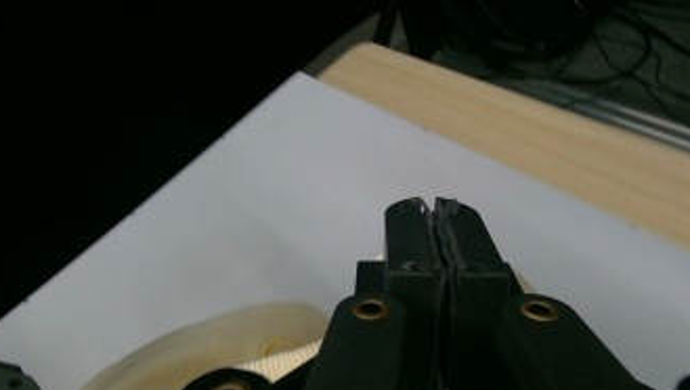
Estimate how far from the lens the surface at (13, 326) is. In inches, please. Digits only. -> 18.1
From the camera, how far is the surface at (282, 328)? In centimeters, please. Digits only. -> 35.1
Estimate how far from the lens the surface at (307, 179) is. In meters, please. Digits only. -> 0.447
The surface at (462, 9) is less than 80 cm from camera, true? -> nope
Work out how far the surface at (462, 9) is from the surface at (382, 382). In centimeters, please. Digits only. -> 161.0
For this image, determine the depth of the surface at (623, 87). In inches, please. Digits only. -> 52.6
